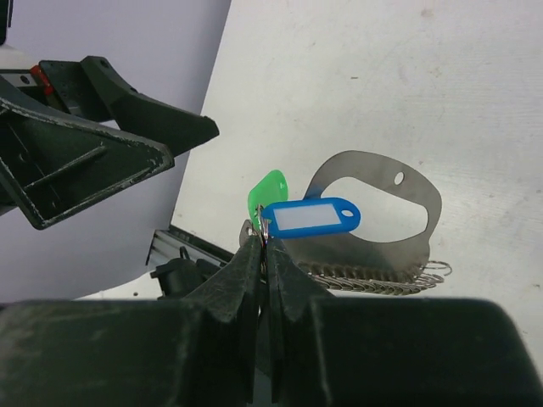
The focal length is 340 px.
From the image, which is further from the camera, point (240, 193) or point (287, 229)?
point (240, 193)

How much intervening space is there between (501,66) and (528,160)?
0.123 meters

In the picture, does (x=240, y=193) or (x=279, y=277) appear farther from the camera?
(x=240, y=193)

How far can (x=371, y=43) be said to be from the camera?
524 millimetres

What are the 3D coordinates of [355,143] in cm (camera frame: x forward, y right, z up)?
(51.3, 13.1, 9.0)

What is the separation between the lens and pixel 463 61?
0.430 m

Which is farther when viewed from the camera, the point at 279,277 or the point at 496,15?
the point at 496,15

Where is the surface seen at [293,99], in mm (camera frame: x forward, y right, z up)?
(612, 43, 188)

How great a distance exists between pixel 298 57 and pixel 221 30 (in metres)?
0.326

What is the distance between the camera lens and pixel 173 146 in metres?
0.269

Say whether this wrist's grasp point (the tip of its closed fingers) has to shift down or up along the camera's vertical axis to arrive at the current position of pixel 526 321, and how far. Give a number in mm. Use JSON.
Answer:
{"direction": "down", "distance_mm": 106}

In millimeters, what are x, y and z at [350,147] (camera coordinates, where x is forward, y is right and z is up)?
(516, 125, 84)

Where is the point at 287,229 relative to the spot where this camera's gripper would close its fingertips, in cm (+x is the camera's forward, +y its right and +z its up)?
(0.2, 1.1, 0.7)

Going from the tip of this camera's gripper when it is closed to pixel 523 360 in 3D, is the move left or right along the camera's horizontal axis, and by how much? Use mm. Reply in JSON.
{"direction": "right", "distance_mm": 26}

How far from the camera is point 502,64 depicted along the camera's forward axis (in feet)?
1.310

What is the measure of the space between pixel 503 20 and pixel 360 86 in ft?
0.628

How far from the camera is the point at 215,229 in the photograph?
68.8cm

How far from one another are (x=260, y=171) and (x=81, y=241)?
411 millimetres

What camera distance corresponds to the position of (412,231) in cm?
43.6

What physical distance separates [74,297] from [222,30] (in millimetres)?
721

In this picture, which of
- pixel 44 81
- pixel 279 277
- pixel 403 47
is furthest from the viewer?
pixel 403 47

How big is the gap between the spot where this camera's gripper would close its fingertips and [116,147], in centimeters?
9.9

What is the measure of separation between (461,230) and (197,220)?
0.514 meters

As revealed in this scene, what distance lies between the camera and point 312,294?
84 millimetres

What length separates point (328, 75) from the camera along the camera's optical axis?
0.567 m

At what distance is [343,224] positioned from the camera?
159 millimetres

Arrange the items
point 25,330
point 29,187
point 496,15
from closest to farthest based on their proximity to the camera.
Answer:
1. point 25,330
2. point 29,187
3. point 496,15
